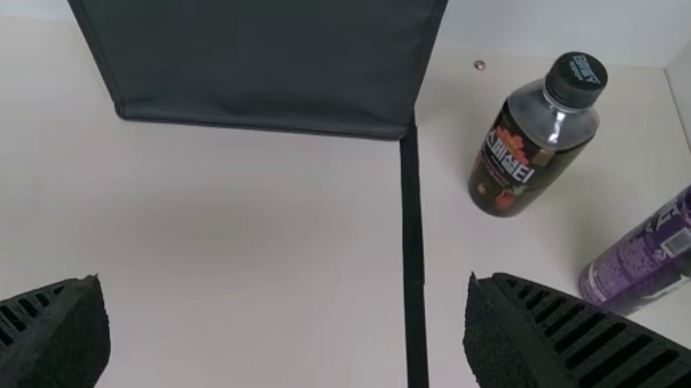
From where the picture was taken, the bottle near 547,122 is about 0.402 meters away.
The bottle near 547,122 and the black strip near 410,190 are 0.150 meters apart.
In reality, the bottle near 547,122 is 0.070 meters wide.
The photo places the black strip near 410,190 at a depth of 0.518 meters.
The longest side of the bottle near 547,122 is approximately 0.163 meters.
